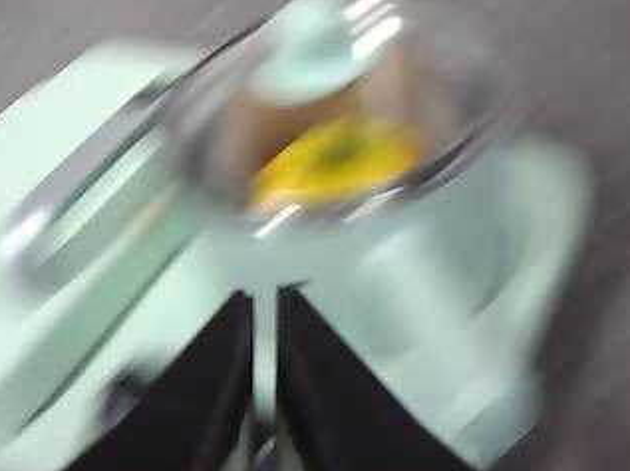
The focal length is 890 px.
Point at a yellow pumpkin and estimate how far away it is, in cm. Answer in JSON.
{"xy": [334, 156], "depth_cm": 42.8}
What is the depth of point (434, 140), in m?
0.43
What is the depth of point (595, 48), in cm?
63.4
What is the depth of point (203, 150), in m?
0.43
